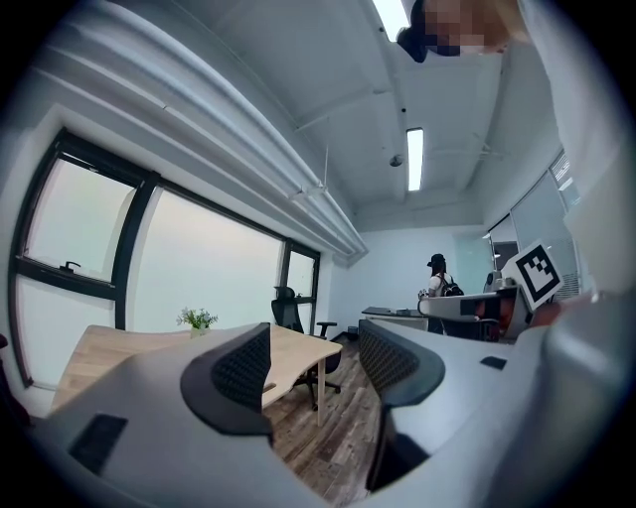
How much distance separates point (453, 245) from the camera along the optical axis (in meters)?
2.519

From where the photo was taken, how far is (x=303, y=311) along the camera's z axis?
247.9 centimetres

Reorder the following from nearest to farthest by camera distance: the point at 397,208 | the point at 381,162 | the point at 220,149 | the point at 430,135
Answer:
the point at 220,149 → the point at 430,135 → the point at 381,162 → the point at 397,208

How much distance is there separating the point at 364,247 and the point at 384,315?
4.740 ft

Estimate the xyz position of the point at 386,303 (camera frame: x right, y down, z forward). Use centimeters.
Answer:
(146.2, 110.3, 293.8)

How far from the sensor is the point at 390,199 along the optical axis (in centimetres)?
343.1

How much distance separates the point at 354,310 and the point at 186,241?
3.254 m

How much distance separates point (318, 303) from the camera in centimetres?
264.3

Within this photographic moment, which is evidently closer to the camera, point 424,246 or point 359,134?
point 359,134

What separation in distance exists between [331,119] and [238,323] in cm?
278.5

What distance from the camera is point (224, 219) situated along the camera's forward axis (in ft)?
4.333

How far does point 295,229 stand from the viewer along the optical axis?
1819 mm

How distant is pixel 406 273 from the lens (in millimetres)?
2884

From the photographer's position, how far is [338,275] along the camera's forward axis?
304.4cm

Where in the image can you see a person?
(435, 279)

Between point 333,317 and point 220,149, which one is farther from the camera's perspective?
point 333,317

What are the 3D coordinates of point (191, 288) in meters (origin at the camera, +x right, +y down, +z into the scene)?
(-1.066, 0.312, 1.030)

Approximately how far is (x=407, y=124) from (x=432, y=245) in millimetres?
2384
